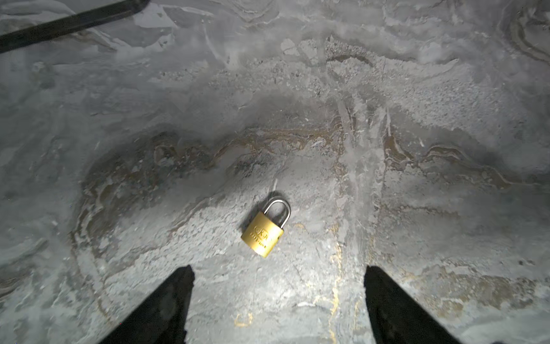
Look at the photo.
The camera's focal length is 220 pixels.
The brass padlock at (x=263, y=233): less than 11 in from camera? Yes.
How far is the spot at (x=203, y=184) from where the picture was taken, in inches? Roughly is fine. 7 in.
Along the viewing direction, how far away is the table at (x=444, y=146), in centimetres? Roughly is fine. 18 cm.
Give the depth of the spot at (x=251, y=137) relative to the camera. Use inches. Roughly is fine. 7 in.
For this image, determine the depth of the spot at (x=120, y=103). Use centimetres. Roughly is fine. 16 cm.
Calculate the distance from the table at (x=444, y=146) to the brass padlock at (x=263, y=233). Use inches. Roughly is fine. 7 in.
